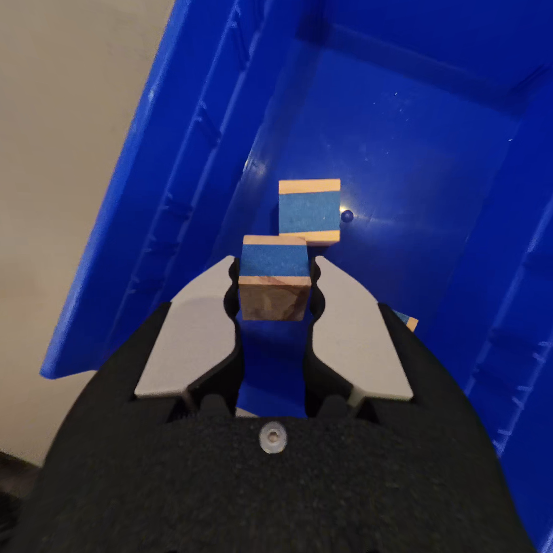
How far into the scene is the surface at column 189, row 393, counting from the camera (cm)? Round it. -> 6 cm
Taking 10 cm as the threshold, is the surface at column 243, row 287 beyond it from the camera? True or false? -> true
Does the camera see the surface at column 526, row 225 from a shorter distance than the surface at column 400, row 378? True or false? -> false
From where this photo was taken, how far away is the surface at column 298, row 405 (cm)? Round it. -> 15 cm
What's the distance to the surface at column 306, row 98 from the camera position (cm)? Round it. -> 18 cm
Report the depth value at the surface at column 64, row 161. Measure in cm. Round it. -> 20 cm
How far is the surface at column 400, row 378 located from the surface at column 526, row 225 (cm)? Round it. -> 15 cm
